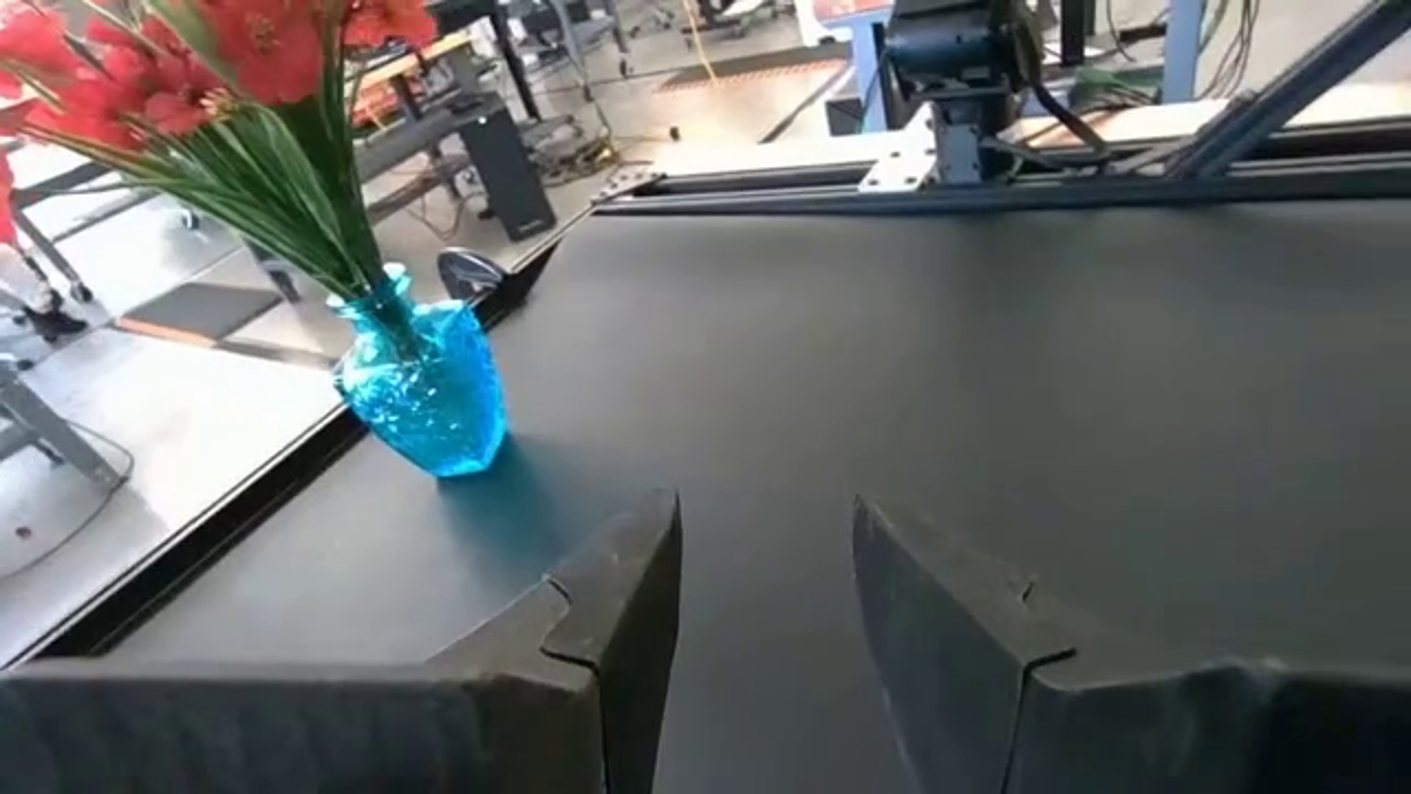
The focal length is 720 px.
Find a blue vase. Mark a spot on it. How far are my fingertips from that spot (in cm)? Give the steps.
Where the fingertips would meet: pixel (776, 528), depth ≈ 11.0 cm
Blue vase: pixel (413, 373), depth ≈ 39.4 cm
Ahead = object depth − fingertip depth = 39.4 − 11.0 = 28.4 cm
Right of the fingertips ≈ -17.4 cm
Down from the fingertips ≈ -3.5 cm
Total distance = √(ahead² + right² + down²) = √(28.4² + (-17.4)² + (-3.5)²) = 33.5 cm
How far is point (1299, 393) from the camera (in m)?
0.317
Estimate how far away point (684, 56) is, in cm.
519.0
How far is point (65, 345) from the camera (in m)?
4.096
